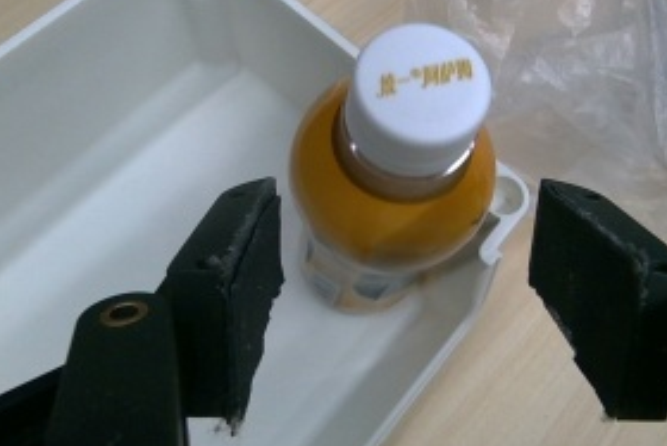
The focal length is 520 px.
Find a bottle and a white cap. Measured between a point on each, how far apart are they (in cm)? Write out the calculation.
Bottle: pixel (391, 168), depth ≈ 11.2 cm
White cap: pixel (420, 96), depth ≈ 10.4 cm
Gap in the image plane ≈ 1.5 cm
Depth gap = 11.2 - 10.4 = 0.8 cm
Total distance = √(gap in the image plane² + depth gap²) = √(1.5² + 0.8²) = 1.7 cm
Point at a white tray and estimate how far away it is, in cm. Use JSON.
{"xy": [44, 177], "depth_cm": 25.7}
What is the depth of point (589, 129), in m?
0.245
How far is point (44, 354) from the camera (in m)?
0.238
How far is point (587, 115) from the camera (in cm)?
24.1
